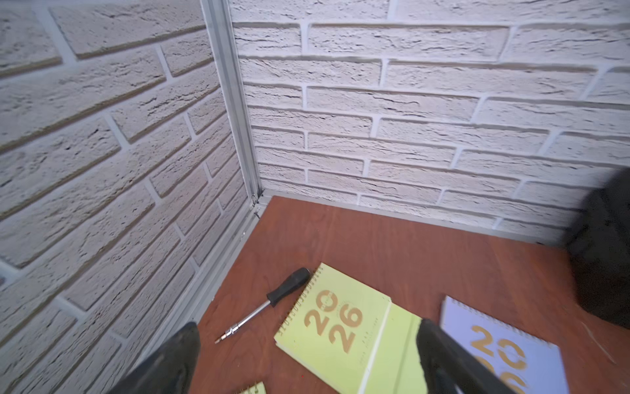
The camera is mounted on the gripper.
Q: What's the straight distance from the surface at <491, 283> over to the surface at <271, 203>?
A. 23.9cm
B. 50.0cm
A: B
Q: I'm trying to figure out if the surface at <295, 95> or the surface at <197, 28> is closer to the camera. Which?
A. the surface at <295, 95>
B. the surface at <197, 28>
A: B
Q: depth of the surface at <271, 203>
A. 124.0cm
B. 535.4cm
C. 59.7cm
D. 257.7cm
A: C
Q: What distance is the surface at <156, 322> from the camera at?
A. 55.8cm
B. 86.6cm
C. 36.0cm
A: C
